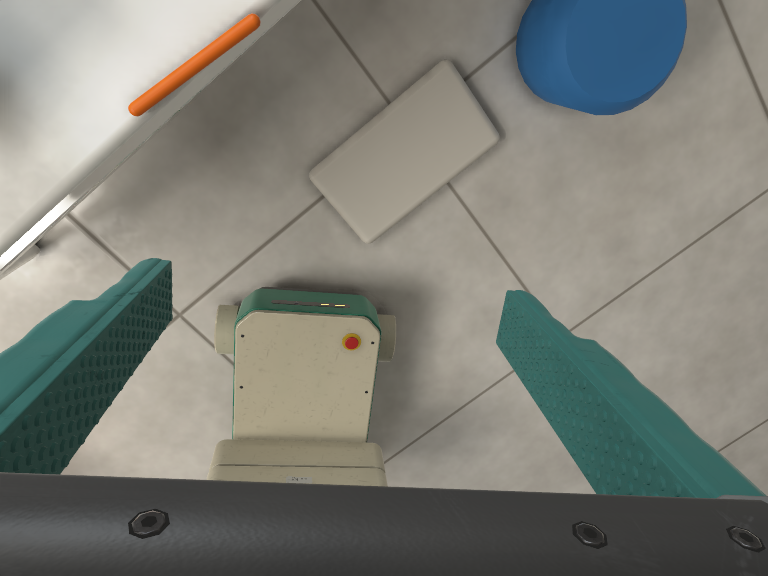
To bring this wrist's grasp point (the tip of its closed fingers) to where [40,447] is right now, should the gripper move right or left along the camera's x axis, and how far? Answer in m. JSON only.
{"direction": "left", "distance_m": 0.055}

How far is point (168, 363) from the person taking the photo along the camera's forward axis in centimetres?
151.2

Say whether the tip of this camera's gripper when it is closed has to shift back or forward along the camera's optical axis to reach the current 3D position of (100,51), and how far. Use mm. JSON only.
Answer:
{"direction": "forward", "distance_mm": 367}

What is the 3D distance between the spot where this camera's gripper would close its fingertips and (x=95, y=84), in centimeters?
53.8

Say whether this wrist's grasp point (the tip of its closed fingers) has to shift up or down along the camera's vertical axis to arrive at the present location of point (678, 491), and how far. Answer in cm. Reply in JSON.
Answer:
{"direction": "down", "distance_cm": 3.5}

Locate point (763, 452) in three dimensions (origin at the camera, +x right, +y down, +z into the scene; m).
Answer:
(1.384, 0.600, 1.921)

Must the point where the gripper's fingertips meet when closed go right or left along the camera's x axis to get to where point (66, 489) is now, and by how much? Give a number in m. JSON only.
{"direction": "left", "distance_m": 0.026}

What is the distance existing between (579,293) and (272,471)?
1006 mm

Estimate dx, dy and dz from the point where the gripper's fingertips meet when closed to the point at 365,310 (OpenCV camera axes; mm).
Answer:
(-30, 50, 1117)

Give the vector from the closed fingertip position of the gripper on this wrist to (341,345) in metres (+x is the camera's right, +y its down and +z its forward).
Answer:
(-0.089, 0.137, 1.100)

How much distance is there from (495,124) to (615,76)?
32.0 cm

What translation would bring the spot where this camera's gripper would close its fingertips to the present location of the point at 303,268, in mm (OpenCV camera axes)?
(-206, -60, 1244)

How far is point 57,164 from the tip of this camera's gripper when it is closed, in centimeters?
56.4

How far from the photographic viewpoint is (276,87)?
4.170ft

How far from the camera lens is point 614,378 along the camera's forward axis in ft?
0.48

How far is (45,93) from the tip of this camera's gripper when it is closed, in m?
0.56

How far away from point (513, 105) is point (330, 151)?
0.48m

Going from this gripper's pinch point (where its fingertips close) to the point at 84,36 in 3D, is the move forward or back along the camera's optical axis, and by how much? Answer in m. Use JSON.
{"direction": "forward", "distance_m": 0.360}

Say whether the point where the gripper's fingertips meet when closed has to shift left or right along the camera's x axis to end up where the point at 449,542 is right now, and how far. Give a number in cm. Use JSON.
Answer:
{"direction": "right", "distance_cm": 2.5}

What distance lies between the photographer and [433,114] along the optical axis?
4.260ft
